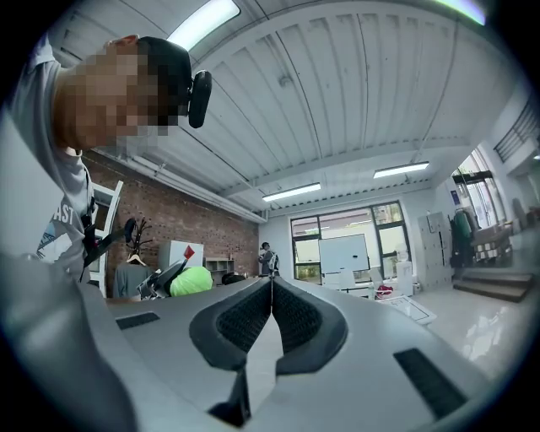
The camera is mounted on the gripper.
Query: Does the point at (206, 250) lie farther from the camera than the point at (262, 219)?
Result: nope
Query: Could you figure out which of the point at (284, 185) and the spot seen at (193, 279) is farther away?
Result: the point at (284, 185)
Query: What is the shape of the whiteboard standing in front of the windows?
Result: The whiteboard is rectangular.
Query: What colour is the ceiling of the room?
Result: The ceiling is white.
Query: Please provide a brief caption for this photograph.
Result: Fisheye gripper view of a bright indoor workspace
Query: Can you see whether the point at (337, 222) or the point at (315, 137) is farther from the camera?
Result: the point at (337, 222)
